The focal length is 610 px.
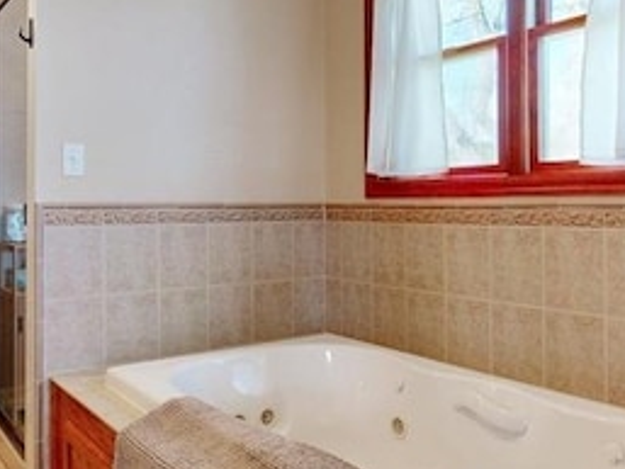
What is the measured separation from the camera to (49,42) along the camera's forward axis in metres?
1.94

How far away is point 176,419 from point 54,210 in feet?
3.04

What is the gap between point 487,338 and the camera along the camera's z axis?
2.13 m

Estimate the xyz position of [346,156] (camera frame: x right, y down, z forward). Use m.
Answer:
(0.13, -0.34, 2.65)

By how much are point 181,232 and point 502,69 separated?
4.21 feet

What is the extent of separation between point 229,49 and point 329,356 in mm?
1278

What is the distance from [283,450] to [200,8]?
69.1 inches

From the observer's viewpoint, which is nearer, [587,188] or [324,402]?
[587,188]

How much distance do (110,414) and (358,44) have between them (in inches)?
69.1

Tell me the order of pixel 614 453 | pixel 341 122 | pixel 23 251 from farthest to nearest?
pixel 341 122, pixel 23 251, pixel 614 453

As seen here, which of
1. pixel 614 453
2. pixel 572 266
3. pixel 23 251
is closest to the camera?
pixel 614 453

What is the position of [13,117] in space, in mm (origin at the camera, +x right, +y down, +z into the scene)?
(-1316, -513, 2488)

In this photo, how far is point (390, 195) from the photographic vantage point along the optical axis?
2454 millimetres

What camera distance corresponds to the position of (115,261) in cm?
214

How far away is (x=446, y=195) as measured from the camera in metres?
2.24

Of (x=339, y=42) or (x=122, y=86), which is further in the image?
(x=339, y=42)

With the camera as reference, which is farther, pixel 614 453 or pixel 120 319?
pixel 120 319

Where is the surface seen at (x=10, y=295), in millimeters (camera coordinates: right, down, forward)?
(-1293, 256, 2454)

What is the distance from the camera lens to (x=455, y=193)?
86.9 inches

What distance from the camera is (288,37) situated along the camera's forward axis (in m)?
2.61

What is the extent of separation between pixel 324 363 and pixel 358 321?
1.25ft

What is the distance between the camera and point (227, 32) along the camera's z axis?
95.0 inches

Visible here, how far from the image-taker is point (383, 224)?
2.49 m
